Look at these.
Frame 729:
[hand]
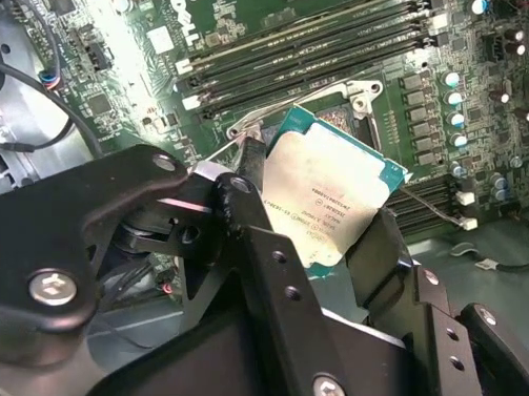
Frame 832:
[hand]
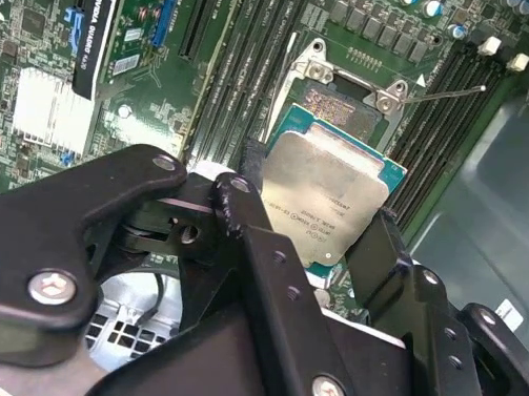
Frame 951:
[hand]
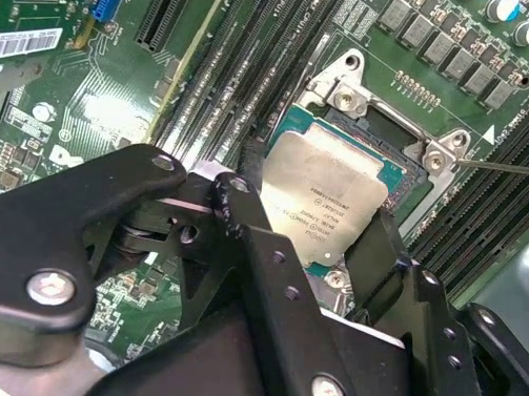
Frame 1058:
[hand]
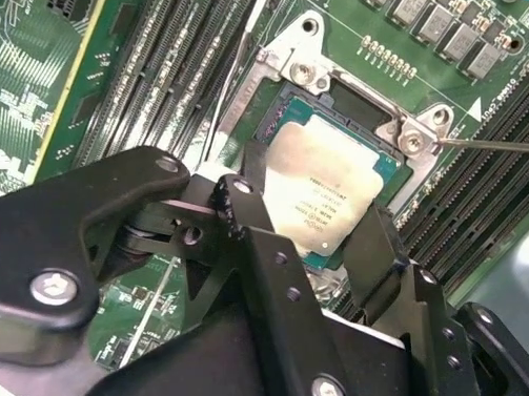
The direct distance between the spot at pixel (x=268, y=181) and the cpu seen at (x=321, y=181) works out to 1.9 cm.
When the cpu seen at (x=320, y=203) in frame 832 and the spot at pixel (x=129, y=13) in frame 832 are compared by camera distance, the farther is the spot at pixel (x=129, y=13) in frame 832.
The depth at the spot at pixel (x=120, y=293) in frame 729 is 34.5 cm.
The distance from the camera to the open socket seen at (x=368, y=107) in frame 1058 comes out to 14.7 cm.
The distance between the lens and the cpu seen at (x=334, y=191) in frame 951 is 13.8 cm.
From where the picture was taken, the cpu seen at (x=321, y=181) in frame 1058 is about 14.8 cm away.
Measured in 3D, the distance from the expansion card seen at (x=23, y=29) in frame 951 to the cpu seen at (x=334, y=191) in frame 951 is 10.0 cm.
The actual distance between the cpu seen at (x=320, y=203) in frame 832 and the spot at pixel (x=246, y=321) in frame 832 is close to 7.2 cm.
